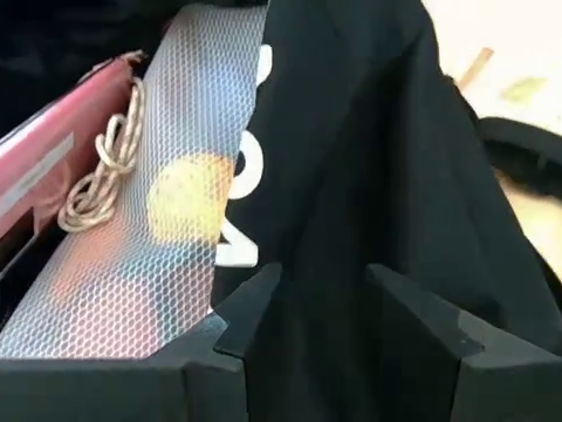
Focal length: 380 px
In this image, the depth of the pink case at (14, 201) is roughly 180 millimetres.
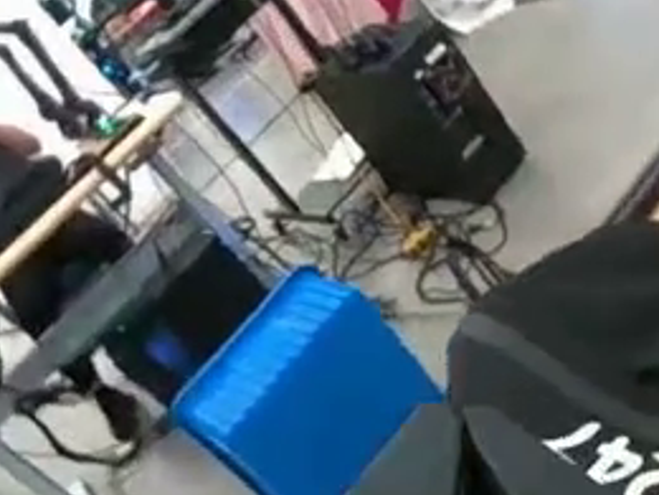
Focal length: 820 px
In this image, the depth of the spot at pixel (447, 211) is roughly 2817 millimetres.
